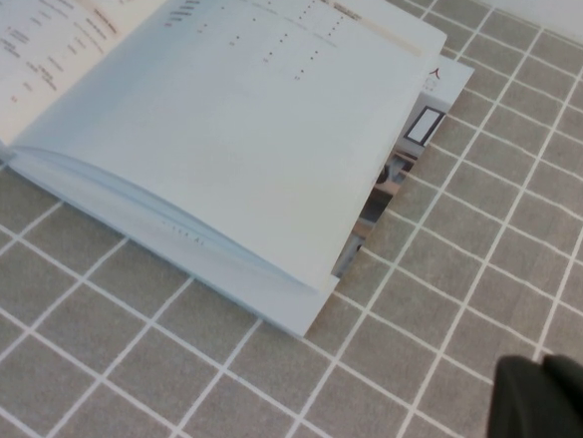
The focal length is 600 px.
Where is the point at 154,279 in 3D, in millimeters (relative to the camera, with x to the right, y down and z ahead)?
(-79, 35, 349)

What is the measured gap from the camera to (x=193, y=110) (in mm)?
410

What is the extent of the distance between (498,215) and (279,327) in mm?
175

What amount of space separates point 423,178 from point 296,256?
12.0 cm

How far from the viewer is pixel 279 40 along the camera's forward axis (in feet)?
1.501

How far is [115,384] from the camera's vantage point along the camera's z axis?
31.4cm

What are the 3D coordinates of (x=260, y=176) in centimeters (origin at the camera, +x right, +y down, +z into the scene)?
(-2.0, -2.7, 38.6)

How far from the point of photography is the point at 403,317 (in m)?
0.357

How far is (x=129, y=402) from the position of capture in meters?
0.310

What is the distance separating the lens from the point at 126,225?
14.16 inches

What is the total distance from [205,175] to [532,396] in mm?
303

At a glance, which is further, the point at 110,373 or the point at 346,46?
the point at 346,46

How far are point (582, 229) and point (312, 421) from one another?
23.3cm

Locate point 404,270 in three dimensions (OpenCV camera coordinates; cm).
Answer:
(7.0, 3.2, 37.5)

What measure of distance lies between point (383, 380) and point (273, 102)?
0.205 m

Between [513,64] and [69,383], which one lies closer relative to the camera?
[69,383]

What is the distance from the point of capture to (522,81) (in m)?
0.490

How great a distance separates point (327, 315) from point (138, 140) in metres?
0.163

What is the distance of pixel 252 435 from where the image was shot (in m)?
0.308

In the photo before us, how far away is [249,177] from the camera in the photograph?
385mm
